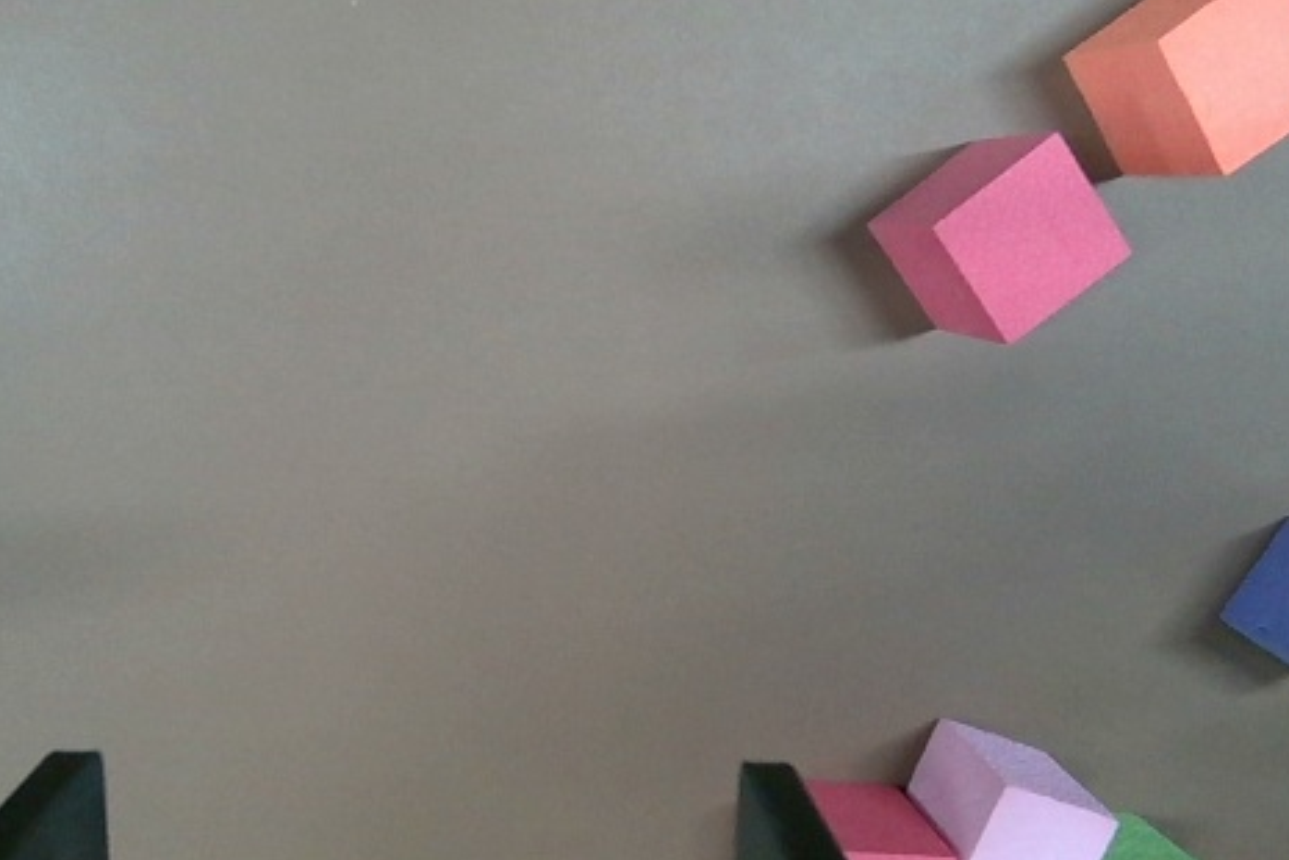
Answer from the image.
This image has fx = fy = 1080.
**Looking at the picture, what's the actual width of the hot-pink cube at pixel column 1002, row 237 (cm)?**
7.9 cm.

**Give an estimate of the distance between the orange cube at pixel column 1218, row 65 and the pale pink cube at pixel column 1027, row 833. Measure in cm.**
32.7 cm.

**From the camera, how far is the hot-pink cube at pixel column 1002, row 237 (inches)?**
16.3 in.

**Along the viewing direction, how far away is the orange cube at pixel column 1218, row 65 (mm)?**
408 mm.

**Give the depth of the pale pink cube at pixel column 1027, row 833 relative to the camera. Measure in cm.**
46.9 cm.

